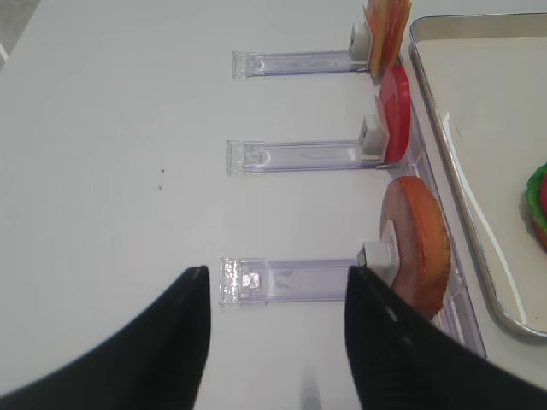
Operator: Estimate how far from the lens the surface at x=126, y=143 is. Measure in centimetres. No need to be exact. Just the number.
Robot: 44
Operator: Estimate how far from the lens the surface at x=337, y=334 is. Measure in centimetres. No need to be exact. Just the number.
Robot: 31
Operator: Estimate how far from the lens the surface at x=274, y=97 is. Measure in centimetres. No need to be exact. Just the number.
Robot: 47
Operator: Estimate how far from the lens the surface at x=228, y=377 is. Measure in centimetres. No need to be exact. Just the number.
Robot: 30
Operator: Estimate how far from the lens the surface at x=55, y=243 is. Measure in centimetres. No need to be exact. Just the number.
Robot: 38
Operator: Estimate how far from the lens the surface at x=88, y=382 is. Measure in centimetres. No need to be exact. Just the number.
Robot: 6
